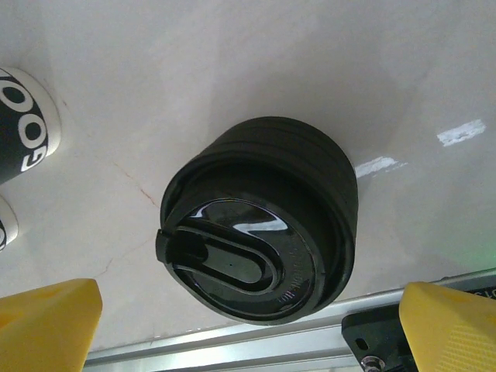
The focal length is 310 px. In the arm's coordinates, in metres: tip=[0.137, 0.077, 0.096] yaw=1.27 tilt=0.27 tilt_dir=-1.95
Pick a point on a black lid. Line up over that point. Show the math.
Black lid: pixel (250, 236)
Going straight down, the gripper lands at: (269, 244)
Gap right in the image ≈ -0.007 m
Gap up in the image ≈ 0.002 m
Image right, in the arm's axes = (cos(yaw), sin(yaw)) = (cos(1.27), sin(1.27)) = (0.296, 0.955)
Image up, in the arm's axes = (-sin(yaw), cos(yaw)) = (-0.955, 0.296)
Move = gap right × image right + gap up × image up = -0.007 × (0.296, 0.955) + 0.002 × (-0.955, 0.296) = (-0.004, -0.006) m
Target = tip + move = (0.137, 0.077) + (-0.004, -0.006) = (0.133, 0.071) m
Length of the move = √((-0.004)² + (-0.006)²) = 0.007 m
Lined up already (within 0.02 m)? 0.007 < 0.02, so yes
